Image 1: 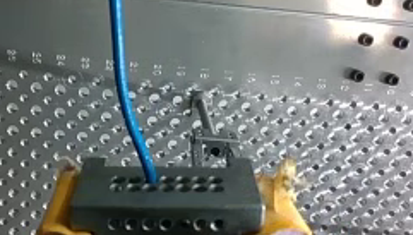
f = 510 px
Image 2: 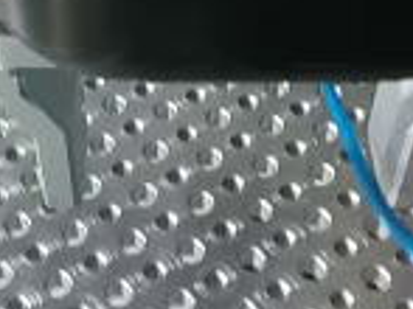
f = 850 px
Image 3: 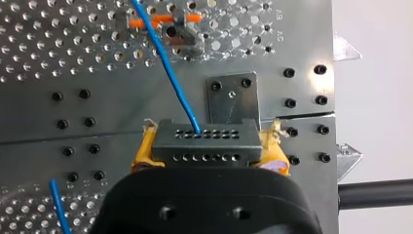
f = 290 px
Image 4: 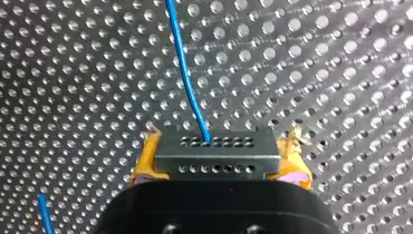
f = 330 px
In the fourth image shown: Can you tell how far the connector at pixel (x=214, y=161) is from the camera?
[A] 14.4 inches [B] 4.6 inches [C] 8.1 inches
B
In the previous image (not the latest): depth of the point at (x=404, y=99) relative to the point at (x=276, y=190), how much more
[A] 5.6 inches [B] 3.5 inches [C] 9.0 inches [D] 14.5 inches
C
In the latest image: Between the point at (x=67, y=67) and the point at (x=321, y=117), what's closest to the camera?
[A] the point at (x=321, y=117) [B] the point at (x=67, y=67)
A
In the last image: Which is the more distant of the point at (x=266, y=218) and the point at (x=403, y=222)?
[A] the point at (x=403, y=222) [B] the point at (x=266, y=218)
A
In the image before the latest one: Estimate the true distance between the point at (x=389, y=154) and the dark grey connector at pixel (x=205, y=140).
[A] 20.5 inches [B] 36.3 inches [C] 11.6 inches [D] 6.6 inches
C
